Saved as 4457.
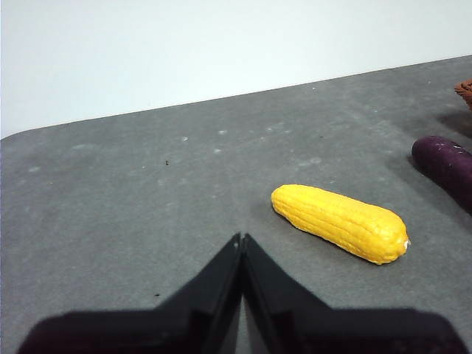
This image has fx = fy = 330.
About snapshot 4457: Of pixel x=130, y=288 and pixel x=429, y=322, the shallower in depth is pixel x=429, y=322.
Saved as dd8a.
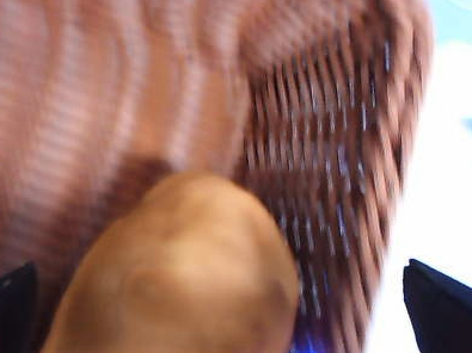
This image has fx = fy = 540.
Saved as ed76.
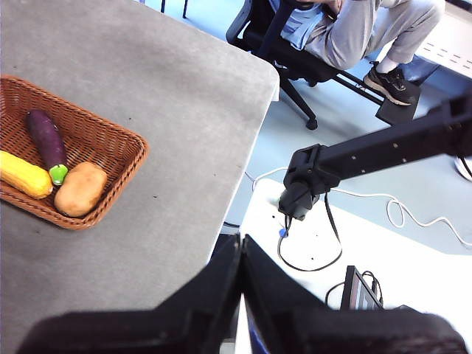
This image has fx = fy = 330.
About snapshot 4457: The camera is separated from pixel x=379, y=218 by 269 millimetres.
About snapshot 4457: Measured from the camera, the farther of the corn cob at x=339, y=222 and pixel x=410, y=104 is pixel x=410, y=104.
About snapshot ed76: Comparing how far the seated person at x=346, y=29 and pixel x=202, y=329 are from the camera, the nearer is pixel x=202, y=329.
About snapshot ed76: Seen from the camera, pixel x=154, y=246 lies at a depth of 545 millimetres.
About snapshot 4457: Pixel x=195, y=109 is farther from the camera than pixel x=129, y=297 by 407 millimetres.
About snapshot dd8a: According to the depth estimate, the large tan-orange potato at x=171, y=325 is 142 millimetres from the camera.
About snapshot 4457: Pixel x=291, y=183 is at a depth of 406 millimetres.
